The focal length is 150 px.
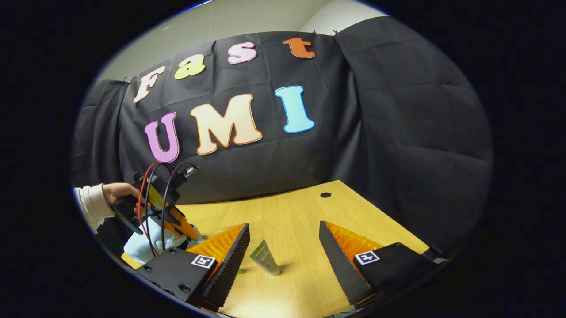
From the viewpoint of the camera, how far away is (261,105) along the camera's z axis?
0.685m

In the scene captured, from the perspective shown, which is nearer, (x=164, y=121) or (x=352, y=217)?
(x=352, y=217)

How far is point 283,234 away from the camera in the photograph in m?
0.441

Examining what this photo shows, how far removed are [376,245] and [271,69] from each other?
92.9cm

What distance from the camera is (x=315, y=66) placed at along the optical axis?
0.671 m

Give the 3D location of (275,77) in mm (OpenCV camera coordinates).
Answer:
(-40, -562, 671)

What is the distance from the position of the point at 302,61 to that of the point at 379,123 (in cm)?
62.6

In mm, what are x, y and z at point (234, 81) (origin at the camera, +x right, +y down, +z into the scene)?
(-278, -538, 651)

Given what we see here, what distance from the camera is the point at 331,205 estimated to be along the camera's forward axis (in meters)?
0.561

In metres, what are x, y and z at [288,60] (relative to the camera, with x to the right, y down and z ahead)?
(0.039, -0.725, 0.659)

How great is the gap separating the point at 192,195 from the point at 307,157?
0.730m

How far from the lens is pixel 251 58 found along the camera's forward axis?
0.641 meters

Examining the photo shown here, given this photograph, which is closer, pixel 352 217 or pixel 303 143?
pixel 352 217

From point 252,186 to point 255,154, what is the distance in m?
0.196

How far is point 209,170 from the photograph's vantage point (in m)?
0.700

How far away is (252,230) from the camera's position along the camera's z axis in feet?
1.578

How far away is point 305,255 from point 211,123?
77.2 centimetres

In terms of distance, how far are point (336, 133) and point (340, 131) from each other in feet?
0.090

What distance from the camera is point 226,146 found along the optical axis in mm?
689

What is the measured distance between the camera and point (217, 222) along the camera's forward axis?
54.2cm
